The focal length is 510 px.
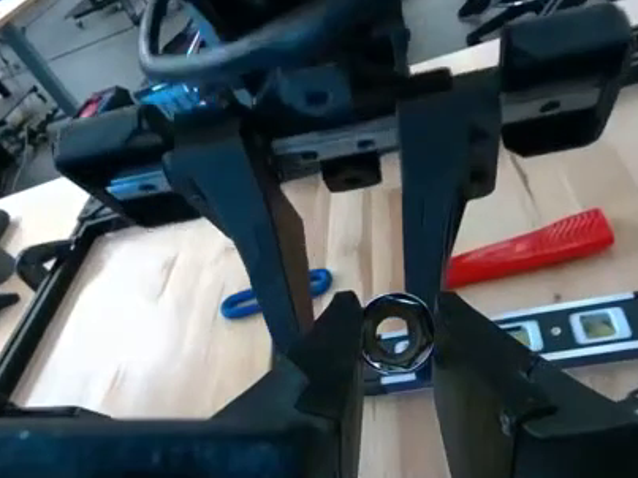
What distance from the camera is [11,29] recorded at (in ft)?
10.593

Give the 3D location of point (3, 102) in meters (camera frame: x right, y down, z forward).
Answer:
(-2.381, -1.041, 4.008)

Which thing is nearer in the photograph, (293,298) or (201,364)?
(293,298)

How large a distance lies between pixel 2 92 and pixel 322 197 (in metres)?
4.334

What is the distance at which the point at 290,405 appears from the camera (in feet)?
0.201

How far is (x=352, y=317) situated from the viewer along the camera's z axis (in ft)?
0.300

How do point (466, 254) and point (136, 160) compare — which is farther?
point (466, 254)

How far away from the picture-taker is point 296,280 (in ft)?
0.518

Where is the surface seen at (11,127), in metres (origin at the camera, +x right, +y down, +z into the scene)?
(-2.234, -0.817, 3.861)

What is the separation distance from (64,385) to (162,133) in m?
0.412

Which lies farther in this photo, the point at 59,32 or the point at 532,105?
the point at 59,32

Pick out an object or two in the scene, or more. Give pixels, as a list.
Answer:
- silver wrench (390, 333)

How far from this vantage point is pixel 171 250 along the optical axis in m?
0.581

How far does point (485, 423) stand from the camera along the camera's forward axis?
68mm

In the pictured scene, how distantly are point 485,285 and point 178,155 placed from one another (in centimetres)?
28.8

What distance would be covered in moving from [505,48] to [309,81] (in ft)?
0.186

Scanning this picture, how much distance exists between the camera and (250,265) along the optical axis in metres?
0.152

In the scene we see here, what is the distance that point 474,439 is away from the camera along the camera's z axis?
0.072m
